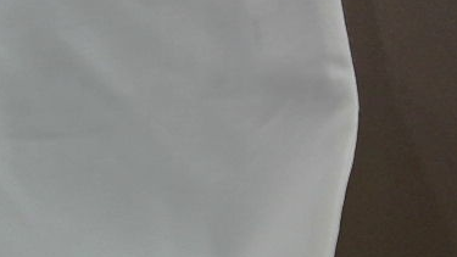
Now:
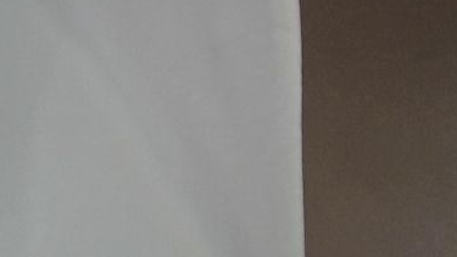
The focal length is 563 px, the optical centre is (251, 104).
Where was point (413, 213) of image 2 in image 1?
out of view
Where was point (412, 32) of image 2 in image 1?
out of view
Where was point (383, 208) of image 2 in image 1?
out of view
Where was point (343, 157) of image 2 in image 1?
out of view
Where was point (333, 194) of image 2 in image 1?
out of view
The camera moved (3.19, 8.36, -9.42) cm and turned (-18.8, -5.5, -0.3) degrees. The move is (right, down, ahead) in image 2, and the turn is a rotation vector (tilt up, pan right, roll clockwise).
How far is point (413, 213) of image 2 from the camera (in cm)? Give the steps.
Same point in image 1: out of view, so can't triangulate
Estimated depth ≈ 31.8 cm
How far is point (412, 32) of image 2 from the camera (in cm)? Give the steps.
Same point in image 1: out of view, so can't triangulate
Estimated depth ≈ 29.2 cm
